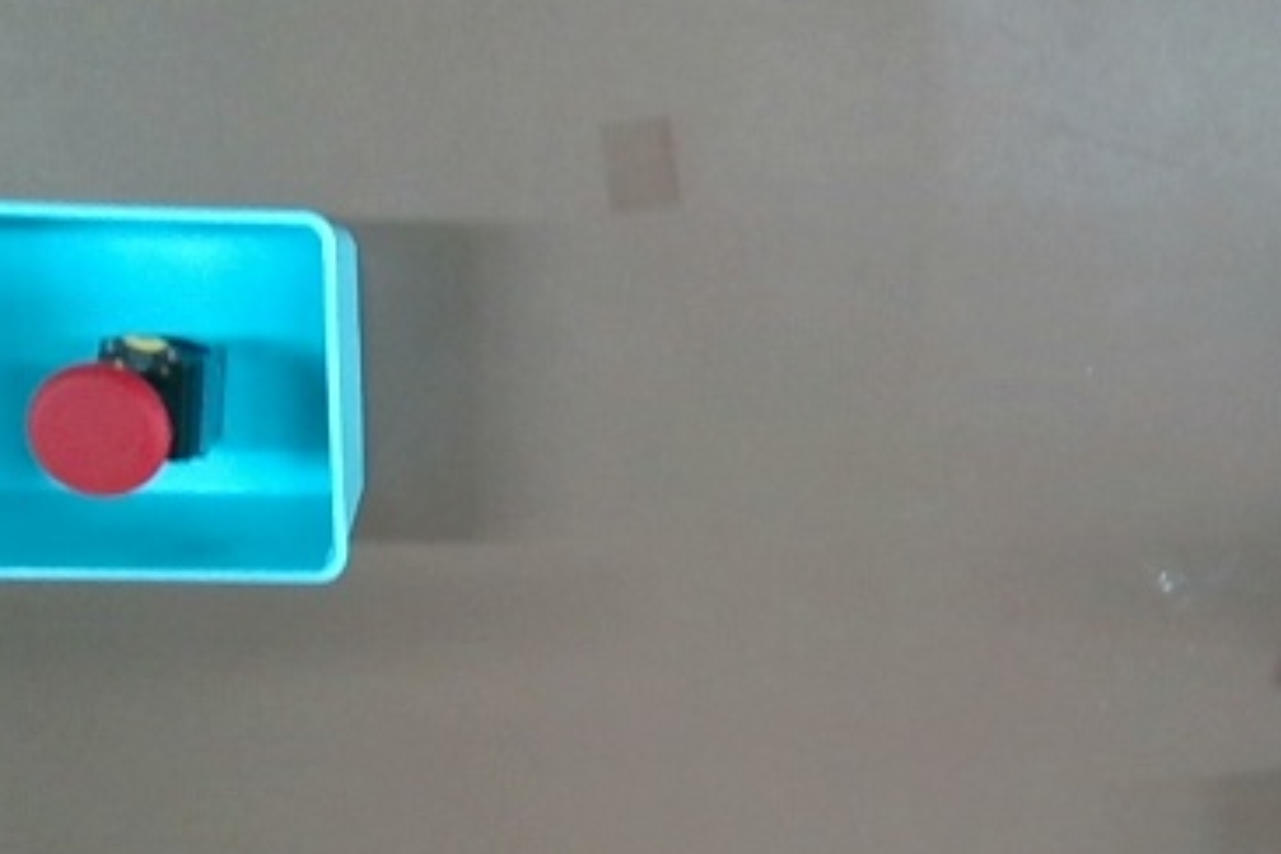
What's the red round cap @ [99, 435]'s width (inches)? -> 1.5
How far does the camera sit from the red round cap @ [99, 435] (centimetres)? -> 37.8
